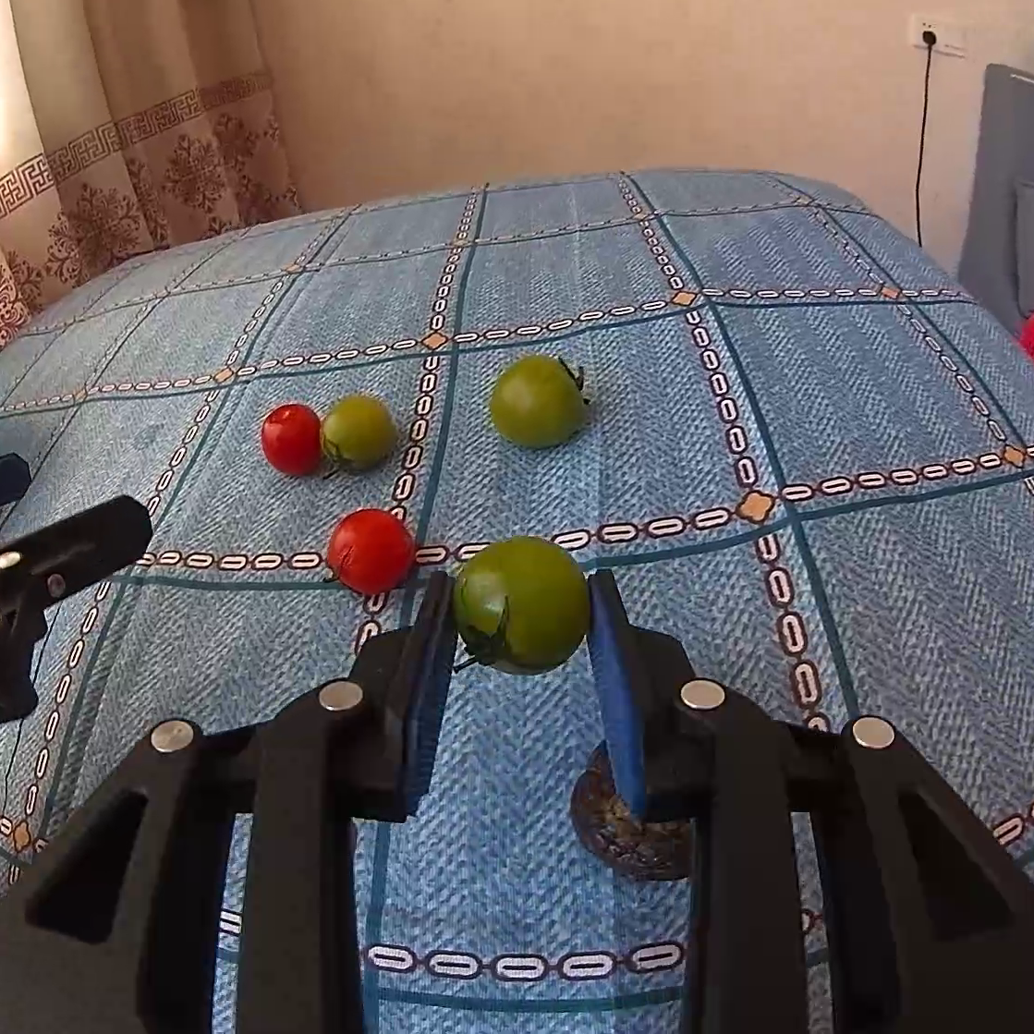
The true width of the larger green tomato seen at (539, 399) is 3.7 cm.
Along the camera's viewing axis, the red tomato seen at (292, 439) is 21.3 cm out.
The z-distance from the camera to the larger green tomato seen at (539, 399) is 20.4 cm.
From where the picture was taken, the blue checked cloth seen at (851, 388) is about 21.4 cm away.
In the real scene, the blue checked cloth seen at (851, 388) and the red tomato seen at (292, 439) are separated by 23.2 cm, point to point.
